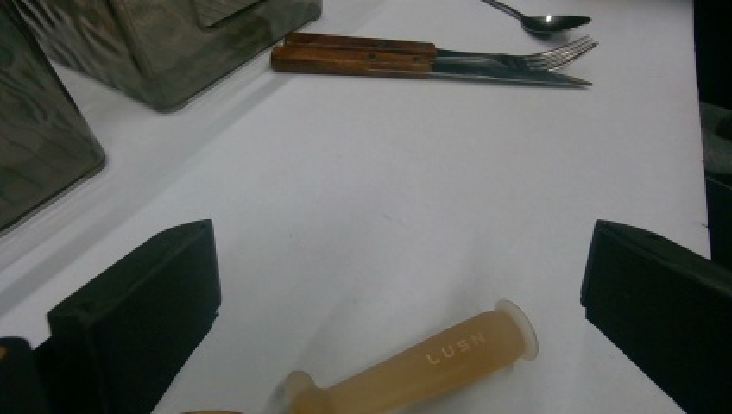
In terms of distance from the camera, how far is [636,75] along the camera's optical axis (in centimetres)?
26.1

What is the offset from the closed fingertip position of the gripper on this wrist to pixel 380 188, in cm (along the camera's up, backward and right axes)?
(1.6, -6.5, -0.3)

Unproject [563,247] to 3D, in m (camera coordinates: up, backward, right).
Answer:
(-0.018, -0.165, 0.087)

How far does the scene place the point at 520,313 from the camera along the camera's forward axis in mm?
143

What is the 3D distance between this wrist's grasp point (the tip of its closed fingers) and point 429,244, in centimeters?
5.1

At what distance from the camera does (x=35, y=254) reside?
0.145 meters

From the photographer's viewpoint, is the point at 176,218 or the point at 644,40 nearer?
the point at 176,218

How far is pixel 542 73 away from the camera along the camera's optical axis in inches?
9.65

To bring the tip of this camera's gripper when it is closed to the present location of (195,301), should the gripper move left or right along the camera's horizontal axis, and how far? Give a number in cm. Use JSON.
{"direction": "left", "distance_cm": 4.4}

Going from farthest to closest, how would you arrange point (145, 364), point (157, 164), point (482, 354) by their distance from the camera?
point (157, 164)
point (482, 354)
point (145, 364)

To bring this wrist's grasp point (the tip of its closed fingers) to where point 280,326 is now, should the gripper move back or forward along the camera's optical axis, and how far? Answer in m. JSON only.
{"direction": "forward", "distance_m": 0.021}

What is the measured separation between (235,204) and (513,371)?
13.0 cm

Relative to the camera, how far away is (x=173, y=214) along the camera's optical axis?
16.1cm

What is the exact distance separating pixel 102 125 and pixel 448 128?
0.600 feet

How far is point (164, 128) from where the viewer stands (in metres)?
0.194

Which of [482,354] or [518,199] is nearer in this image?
[482,354]

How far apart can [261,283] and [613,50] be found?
0.305 metres

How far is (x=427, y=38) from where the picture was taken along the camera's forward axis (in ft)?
0.892

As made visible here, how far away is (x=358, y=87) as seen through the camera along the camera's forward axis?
228 mm

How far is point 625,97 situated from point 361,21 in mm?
190

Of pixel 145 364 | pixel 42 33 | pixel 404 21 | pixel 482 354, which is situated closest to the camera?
pixel 145 364

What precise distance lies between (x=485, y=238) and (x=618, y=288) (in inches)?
3.67

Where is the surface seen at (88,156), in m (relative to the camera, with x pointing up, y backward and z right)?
(0.023, -0.165, -0.123)

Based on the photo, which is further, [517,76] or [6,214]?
[517,76]

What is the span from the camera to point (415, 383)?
0.113 metres

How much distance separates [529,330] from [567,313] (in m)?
0.019

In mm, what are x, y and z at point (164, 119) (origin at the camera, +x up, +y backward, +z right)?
(46, -198, -107)
